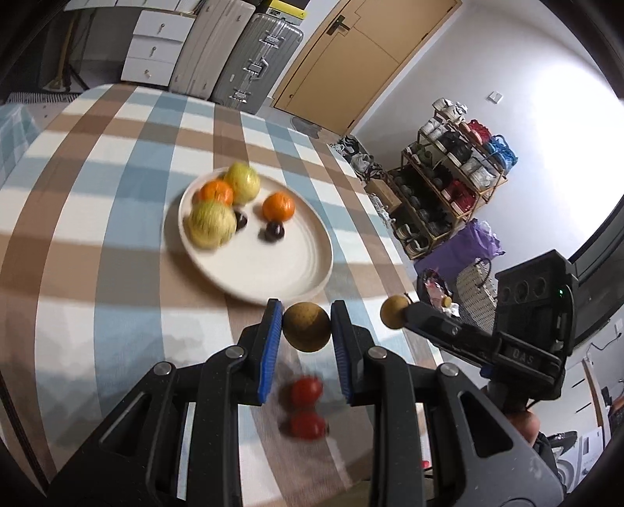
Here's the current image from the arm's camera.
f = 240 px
Query: how far away is the point at (452,155) from the camera in this shot
Reply in plain English.
Result: That's 1.45 meters.
Query: Where along the depth axis is the point at (213,83), counting from the camera? Reply in plain English.
Result: 1.21 meters from the camera.
Query: is the point at (254,199) closer than 0.2 meters to the camera
Result: No.
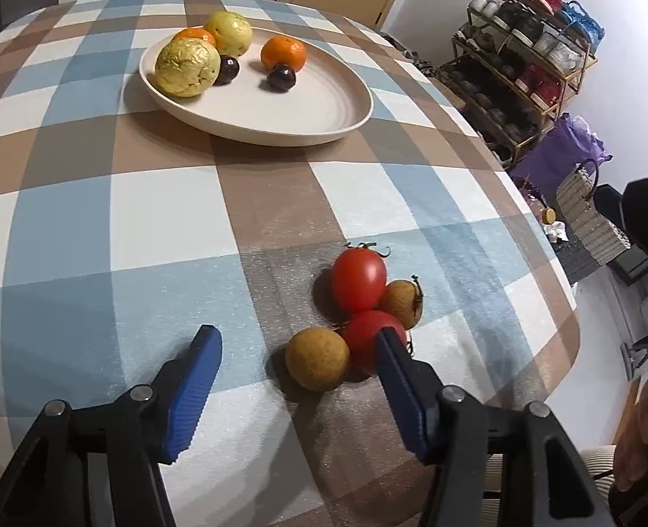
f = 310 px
Query: how far away is the point at (316,350) from the camera in this shot
Reply in plain English.
Result: That's 0.14 meters.
Query: Where along the depth axis is the point at (53,141), counting from the camera? Reply in plain English.
Result: 0.16 meters from the camera.
Query: is the point at (493,286) closer than 0.4 meters to the camera
Result: Yes.
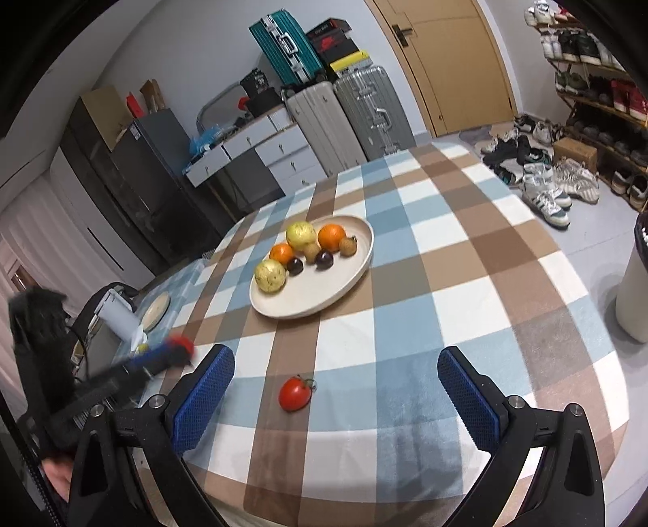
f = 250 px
Query: how far away is the point at (320,473) from the camera in this shot
Reply in plain English.
Result: That's 0.17 meters.
Query: Where along the depth axis is the point at (293,267), counting from the camera? Reply in plain English.
Result: 0.39 meters from the camera.
Query: is the point at (388,121) closer than 0.6 meters to the camera
Result: No.
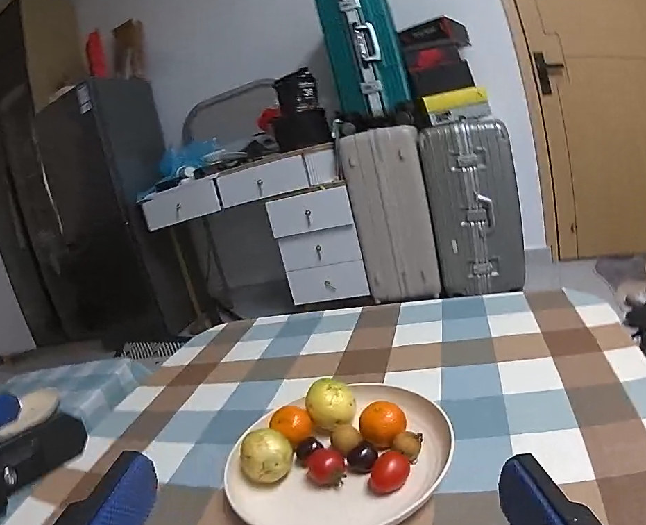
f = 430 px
Query: how far away is the point at (557,228) from the camera in this shot
Reply in plain English.
Result: That's 2.34 meters.
Query: Where along the depth axis is the point at (312,332), counting from the camera? Reply in plain English.
Result: 0.69 meters from the camera.
Query: is the point at (486,274) closer than 0.8 meters to the camera
Result: No.
